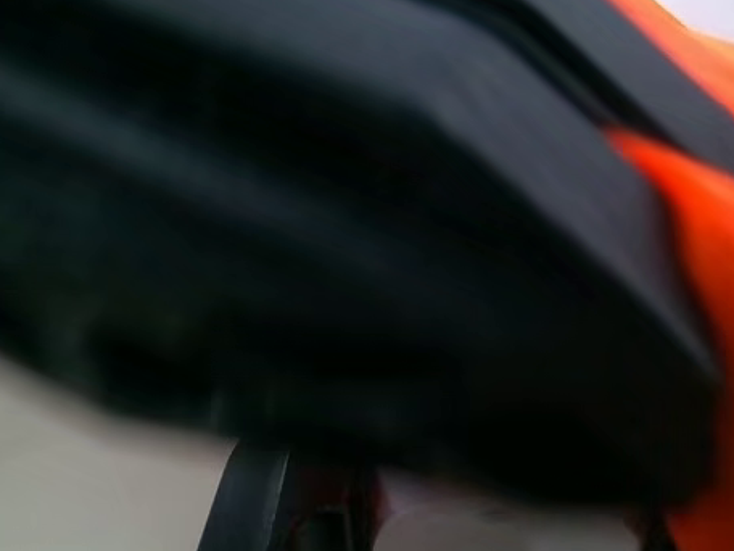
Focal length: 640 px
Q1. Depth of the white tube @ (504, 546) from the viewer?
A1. Approx. 2.6 inches

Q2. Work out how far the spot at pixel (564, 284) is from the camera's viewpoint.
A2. Approx. 2.1 inches

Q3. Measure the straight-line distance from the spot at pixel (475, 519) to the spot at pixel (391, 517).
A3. Approx. 0.3 inches

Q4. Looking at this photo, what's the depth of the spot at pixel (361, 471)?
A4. Approx. 2.5 inches

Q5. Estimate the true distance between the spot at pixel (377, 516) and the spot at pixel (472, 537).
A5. Approx. 0.4 inches

